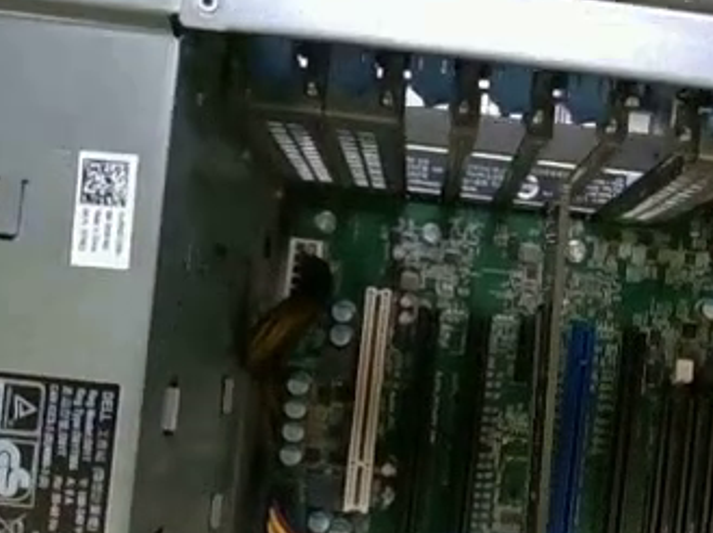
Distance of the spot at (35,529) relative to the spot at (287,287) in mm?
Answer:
146 millimeters
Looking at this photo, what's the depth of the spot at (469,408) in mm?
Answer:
332 millimeters
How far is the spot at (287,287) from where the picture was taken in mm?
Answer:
321 millimeters
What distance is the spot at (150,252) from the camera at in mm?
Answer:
198 millimeters
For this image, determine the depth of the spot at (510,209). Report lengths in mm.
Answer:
340 millimeters
